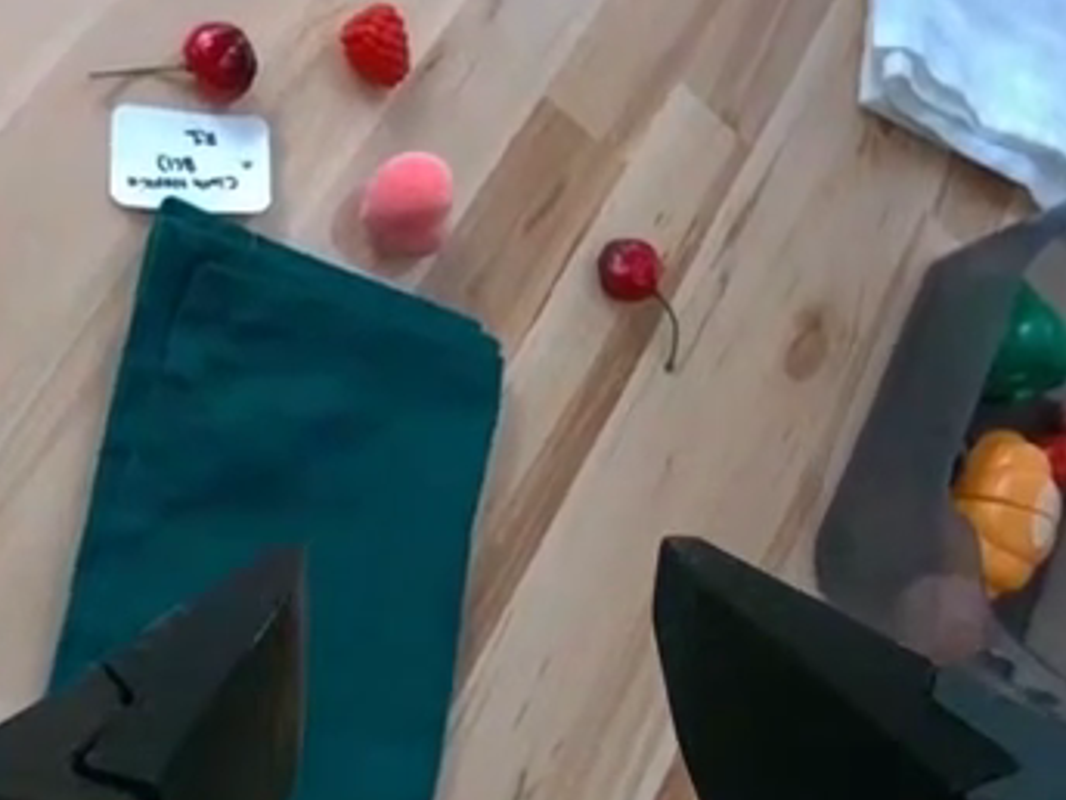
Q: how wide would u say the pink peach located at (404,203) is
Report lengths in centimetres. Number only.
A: 3.1
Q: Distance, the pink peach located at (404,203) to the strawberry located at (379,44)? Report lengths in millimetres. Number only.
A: 58
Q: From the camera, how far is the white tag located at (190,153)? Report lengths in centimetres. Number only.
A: 32.4
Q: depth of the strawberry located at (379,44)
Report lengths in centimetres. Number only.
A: 33.9
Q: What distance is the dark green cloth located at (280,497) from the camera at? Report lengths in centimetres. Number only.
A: 31.5
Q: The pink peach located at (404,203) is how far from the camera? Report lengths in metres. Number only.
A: 0.327
